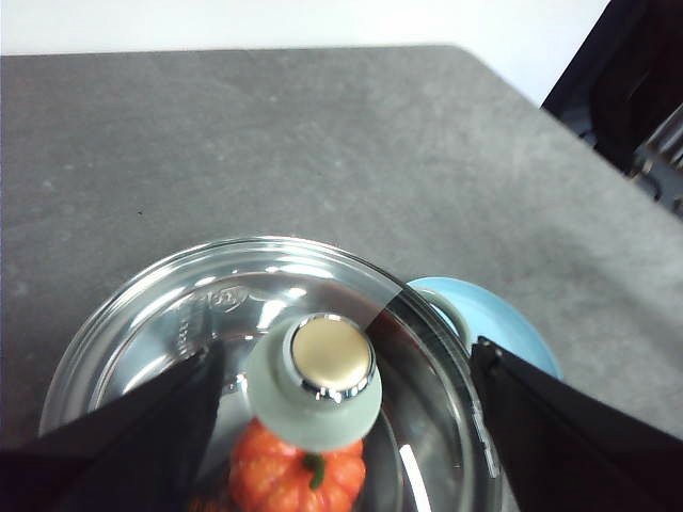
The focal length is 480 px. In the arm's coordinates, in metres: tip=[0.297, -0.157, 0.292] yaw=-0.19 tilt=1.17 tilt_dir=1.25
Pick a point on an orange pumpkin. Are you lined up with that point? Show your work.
Orange pumpkin: pixel (295, 477)
Spot straight below the gripper: below the picture
Gap right in the picture ≈ 0.019 m
Gap up in the picture ≈ 0.040 m
Picture right, in the arm's axes = (cos(yaw), sin(yaw)) = (cos(-0.19), sin(-0.19)) = (0.982, -0.189)
Picture up, in the arm's axes = (-sin(yaw), cos(yaw)) = (0.189, 0.982)
Move = gap right * picture right + gap up * picture up = 0.019 * (0.982, -0.189) + 0.040 * (0.189, 0.982) = (0.026, 0.036) m
Goal = tip + move = (0.297, -0.157) + (0.026, 0.036) = (0.323, -0.121) m
Distance to move = sqrt(0.026^2 + 0.036^2) = 0.044 m
Lined up (within 0.02 m)? 0.044 >= 0.02, so no
